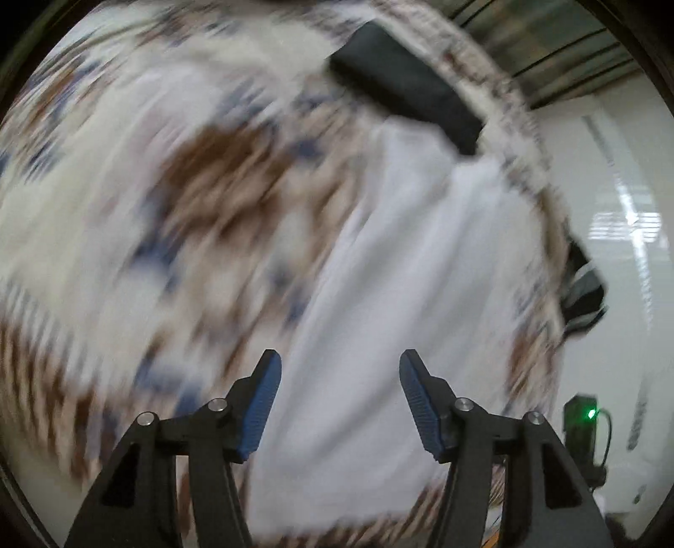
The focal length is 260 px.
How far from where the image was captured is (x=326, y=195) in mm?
280

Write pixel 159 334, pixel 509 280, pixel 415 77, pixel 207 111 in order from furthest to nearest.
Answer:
pixel 509 280 → pixel 415 77 → pixel 207 111 → pixel 159 334

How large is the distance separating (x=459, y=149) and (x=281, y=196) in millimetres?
347

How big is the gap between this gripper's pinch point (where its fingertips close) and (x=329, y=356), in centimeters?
11.9

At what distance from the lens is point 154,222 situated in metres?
0.191

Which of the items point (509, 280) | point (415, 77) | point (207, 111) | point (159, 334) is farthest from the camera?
point (509, 280)

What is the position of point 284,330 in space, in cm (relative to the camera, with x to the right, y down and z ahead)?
(-5.0, 3.9, 23.1)

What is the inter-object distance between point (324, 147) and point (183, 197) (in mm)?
179

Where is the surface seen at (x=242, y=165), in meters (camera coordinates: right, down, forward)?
(-0.102, -0.130, 0.239)

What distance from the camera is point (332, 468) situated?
0.222 meters

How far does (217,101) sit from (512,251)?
0.593 metres

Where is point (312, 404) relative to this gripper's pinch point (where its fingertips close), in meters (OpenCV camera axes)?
(-0.024, 0.076, 0.096)

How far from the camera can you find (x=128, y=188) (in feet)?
0.592

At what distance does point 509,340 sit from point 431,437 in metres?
0.448

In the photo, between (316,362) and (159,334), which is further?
(316,362)

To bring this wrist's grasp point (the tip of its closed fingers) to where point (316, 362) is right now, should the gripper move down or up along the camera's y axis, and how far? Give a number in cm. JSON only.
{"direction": "down", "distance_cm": 3.6}

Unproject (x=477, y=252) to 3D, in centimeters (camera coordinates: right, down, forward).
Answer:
(24.1, -6.1, 40.0)

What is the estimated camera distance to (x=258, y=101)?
255mm

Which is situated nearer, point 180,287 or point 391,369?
point 180,287

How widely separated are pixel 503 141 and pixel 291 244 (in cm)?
70.6

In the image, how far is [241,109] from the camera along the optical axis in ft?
0.800

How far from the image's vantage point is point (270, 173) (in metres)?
0.252

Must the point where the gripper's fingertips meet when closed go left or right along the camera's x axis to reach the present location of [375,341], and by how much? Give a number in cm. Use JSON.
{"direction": "right", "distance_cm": 4.0}

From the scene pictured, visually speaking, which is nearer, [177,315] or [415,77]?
[177,315]

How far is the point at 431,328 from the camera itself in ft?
1.045

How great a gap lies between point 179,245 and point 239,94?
0.213m

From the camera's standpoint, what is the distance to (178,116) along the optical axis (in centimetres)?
20.7
